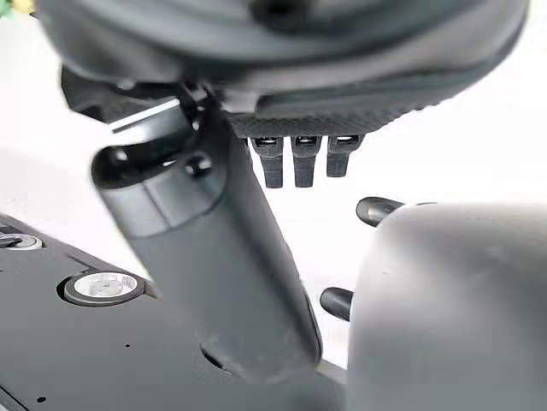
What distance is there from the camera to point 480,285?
0.085 m

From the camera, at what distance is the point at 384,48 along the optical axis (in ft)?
0.161

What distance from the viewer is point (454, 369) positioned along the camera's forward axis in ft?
0.221

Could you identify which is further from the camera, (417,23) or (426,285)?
(426,285)

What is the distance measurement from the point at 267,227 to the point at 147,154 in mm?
38

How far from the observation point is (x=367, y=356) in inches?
2.96

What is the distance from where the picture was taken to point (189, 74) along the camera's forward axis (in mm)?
53

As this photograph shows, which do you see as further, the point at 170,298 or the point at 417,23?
the point at 170,298

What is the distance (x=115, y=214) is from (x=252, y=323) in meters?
0.052

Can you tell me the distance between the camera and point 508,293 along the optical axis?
0.263 feet

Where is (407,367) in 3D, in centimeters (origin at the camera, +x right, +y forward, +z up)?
(3.5, 6.7, -4.0)

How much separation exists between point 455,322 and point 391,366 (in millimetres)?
24

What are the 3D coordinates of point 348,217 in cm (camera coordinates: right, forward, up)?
(17.2, 58.5, -1.2)

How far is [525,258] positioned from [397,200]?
0.503m

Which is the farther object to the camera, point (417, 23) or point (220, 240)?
point (220, 240)

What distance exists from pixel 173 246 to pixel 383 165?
1.892ft

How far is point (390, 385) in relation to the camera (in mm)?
67

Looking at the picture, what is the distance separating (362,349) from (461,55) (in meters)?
0.079

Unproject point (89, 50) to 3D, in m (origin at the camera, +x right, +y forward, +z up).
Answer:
(-0.033, 0.047, 0.029)

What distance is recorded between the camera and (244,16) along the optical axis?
0.045m

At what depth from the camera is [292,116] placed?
7.4 centimetres
